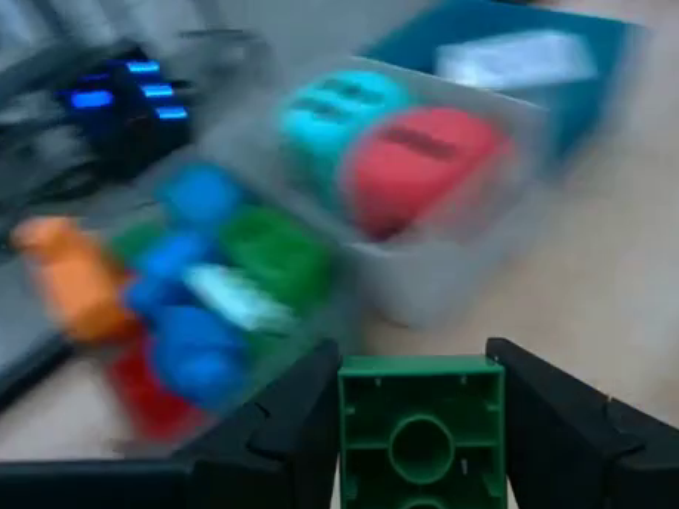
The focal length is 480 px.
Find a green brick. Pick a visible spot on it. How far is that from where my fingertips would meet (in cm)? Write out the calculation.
Where the fingertips would meet: pixel (409, 354), depth ≈ 11.0 cm
Green brick: pixel (422, 401), depth ≈ 9.0 cm
Forward = object depth - fingertip depth = 9.0 - 11.0 = -2.0 cm
Right of the fingertips ≈ 0.1 cm
Down from the fingertips ≈ 0.5 cm
Straight-line distance = sqrt(forward^2 + right^2 + down^2) = sqrt((-2.0)^2 + 0.1^2 + 0.5^2) = 2.1 cm
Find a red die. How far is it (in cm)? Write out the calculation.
Location: (435, 147)
Opposite edges: (348, 203), (484, 120)
Size in the image = sqrt((484 - 348)^2 + (203 - 120)^2) = 159 px
Actual size ≈ 9.5 cm
Distance = focal length * actual size / size in the image = 480 * 9.5 / 159 = 28.7 cm
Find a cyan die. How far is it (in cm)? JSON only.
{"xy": [349, 98], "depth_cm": 33.2}
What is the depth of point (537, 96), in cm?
33.7
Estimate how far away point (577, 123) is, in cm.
34.3
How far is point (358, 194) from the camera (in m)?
0.280
